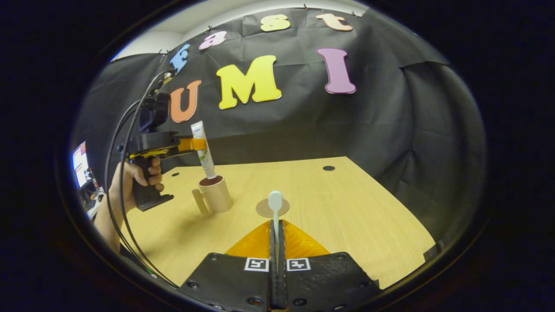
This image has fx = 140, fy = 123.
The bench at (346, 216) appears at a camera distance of 0.258 m.
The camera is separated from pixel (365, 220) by 0.227 m.
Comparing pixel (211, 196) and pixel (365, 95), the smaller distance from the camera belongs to pixel (211, 196).
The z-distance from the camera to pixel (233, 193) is 0.412 m.
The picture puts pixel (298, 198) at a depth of 0.362 m.
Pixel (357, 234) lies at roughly 0.199 m from the camera.
